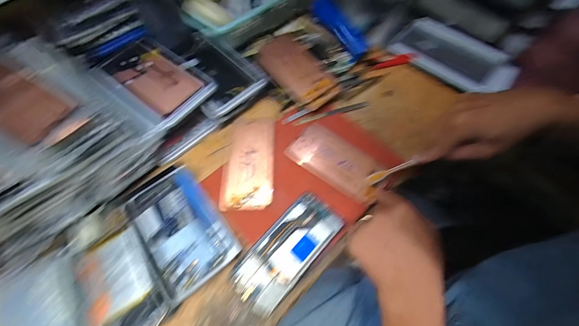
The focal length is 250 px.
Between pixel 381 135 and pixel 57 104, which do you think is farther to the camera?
pixel 381 135

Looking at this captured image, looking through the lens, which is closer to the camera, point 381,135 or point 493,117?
point 493,117

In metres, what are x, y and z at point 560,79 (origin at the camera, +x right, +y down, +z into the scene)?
(0.501, -0.155, 0.470)

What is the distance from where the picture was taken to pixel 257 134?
412mm

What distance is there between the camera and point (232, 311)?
12.54 inches

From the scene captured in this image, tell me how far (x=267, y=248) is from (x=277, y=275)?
0.115 feet

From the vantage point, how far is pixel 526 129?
11.16 inches

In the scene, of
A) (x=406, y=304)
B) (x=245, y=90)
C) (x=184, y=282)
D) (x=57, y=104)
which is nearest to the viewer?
(x=406, y=304)

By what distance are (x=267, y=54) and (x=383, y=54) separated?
0.212m

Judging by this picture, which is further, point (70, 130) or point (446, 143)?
point (446, 143)

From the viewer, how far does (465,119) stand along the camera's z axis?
0.297 m

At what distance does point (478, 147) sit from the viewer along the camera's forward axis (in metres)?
0.310

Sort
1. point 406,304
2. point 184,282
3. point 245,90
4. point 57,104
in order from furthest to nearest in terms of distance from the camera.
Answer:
point 245,90 > point 184,282 > point 57,104 > point 406,304

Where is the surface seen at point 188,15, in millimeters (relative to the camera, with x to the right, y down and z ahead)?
(-171, -247, 428)

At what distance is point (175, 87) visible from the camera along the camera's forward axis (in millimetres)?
381

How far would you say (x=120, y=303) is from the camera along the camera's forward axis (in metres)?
0.301

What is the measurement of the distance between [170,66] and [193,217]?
0.237 m

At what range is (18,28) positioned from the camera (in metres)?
0.355

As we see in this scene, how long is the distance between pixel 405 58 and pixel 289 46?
20.8 cm

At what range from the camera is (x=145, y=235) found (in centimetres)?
35.3

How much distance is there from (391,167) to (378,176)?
0.098 ft

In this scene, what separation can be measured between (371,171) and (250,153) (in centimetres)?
18.7

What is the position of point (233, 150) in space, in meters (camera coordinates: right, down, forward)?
(-0.089, -0.021, 0.405)
